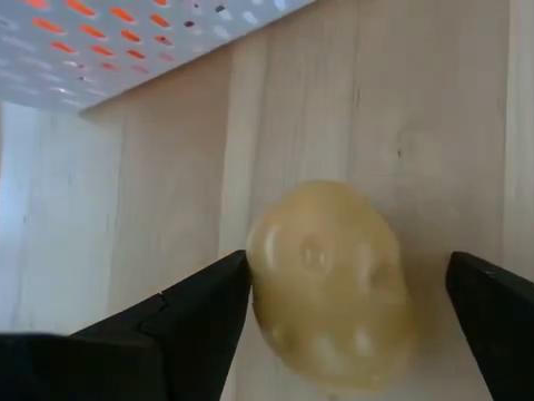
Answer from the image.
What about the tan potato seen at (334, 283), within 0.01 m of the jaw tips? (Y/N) N
